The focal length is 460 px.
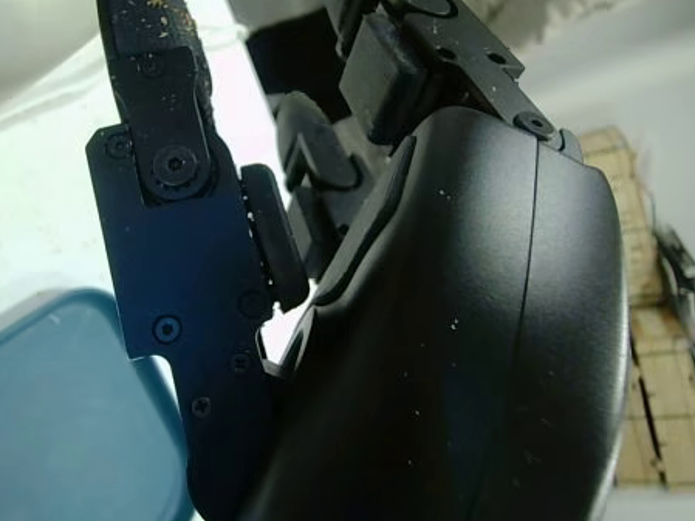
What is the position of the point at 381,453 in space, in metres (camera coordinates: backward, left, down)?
(-0.058, -0.004, 0.022)

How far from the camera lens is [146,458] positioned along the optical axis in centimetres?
27.6

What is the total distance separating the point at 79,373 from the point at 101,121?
0.540 ft

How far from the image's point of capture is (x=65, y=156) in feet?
0.87

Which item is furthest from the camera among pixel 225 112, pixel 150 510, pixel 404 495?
pixel 225 112

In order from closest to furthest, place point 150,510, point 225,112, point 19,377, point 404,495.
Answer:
point 404,495 < point 19,377 < point 150,510 < point 225,112

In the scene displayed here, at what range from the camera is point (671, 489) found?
2.67 m

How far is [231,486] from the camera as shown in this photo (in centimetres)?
6.8

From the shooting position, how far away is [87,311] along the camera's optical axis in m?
0.26

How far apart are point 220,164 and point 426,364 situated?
44mm

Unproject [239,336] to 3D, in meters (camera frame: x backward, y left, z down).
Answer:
(-0.070, 0.016, 0.011)

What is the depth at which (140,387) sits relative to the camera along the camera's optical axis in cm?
28.2

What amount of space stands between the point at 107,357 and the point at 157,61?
0.789 ft

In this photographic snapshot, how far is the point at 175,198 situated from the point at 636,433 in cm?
310.2

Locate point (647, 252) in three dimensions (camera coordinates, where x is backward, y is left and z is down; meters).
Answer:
(-2.521, -1.495, -0.049)

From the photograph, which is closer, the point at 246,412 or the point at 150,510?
the point at 246,412

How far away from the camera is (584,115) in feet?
8.26

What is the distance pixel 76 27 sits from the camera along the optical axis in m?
0.11

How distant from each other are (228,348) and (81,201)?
0.26 m

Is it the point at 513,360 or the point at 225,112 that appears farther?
the point at 225,112

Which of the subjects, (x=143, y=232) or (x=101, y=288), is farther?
(x=101, y=288)

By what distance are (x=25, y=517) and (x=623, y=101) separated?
287.1 centimetres

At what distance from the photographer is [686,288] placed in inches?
97.28
